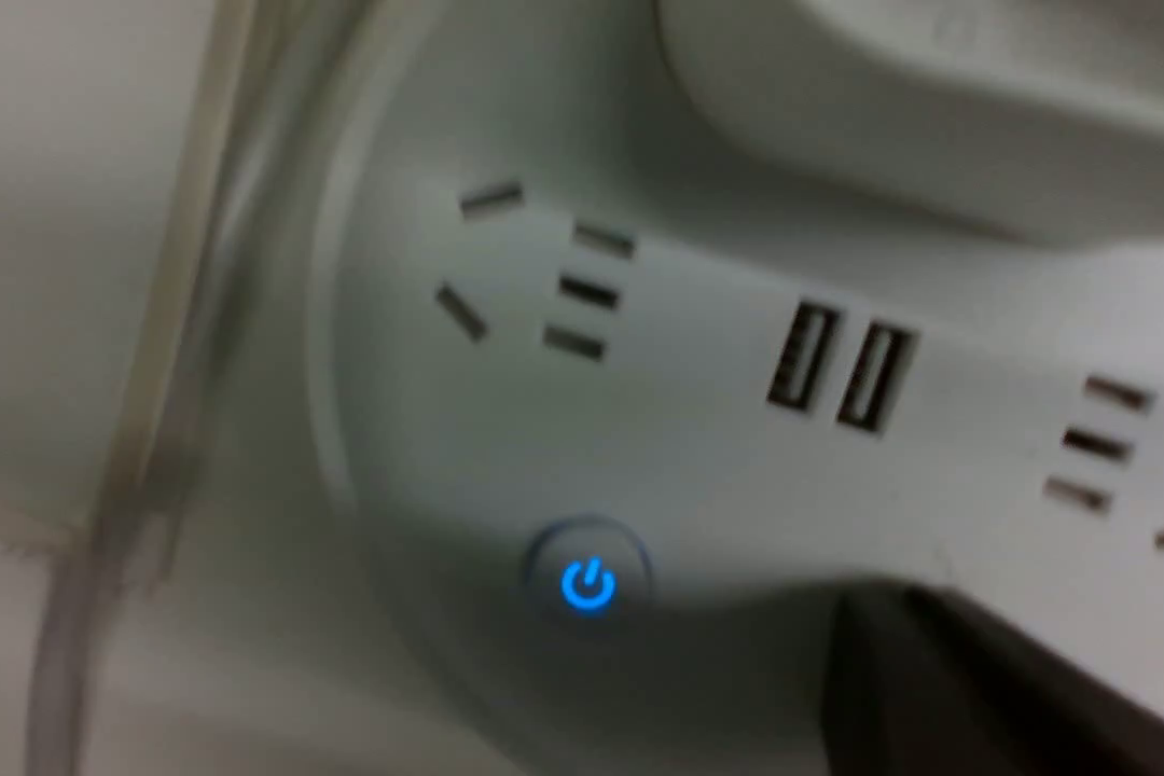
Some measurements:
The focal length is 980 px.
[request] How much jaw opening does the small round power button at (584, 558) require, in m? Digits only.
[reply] 0.015
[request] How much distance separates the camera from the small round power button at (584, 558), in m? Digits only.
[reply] 0.121
